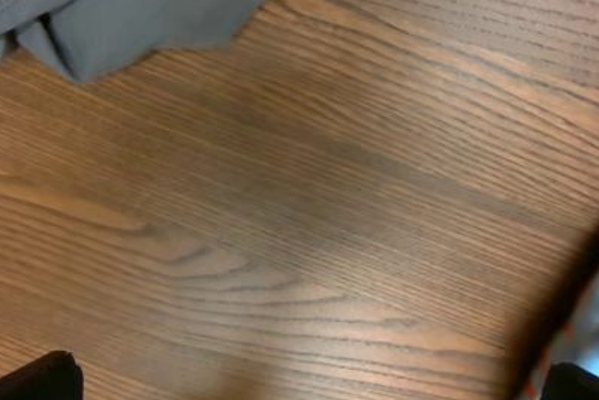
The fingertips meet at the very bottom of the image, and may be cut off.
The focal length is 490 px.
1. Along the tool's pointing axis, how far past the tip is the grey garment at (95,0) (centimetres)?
15
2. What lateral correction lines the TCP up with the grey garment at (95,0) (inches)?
left: 4
